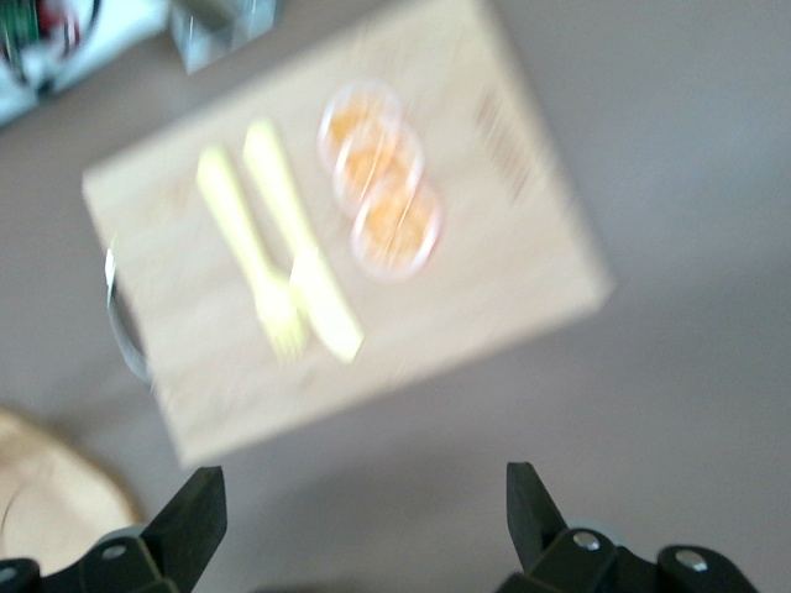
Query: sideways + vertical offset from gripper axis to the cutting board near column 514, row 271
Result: The gripper is lined up with the cutting board near column 514, row 271 once it moves 8.9 cm right and 6.0 cm up.
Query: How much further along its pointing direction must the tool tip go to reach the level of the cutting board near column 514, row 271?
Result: Only counting the approach direction, the cutting board near column 514, row 271 is forward of the fingertip plane by 16.0 cm.
